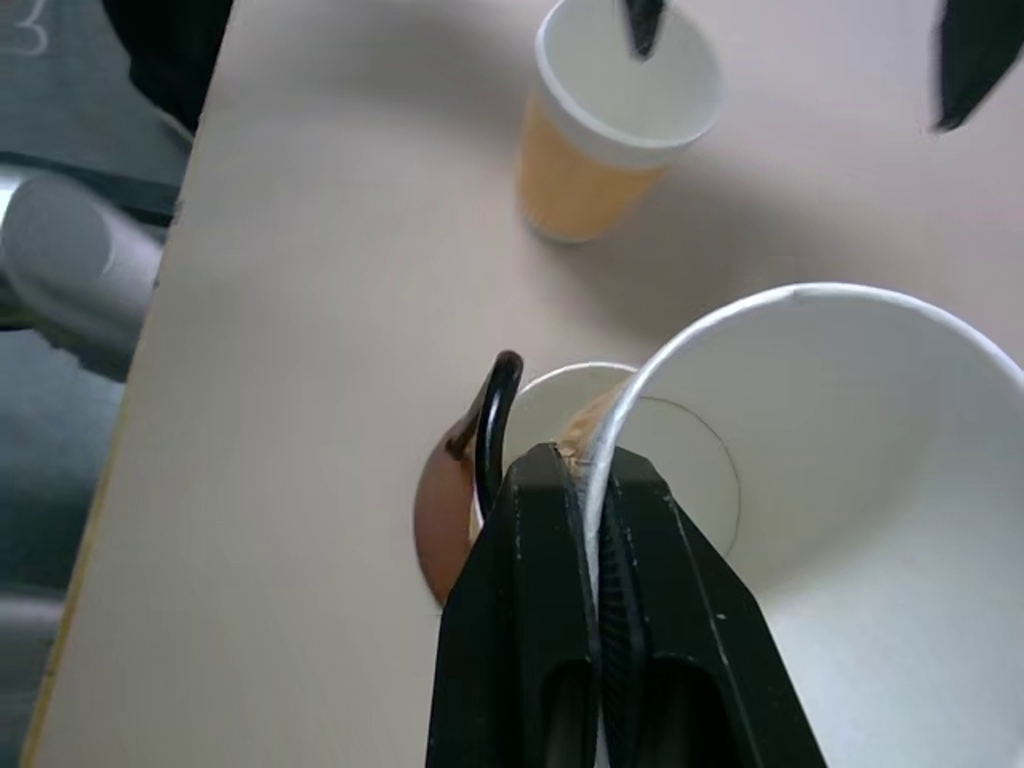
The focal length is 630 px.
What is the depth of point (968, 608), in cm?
9.4
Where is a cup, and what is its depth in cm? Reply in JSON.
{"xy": [628, 143], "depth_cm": 22.8}
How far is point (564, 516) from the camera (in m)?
0.070
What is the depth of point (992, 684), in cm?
9.0
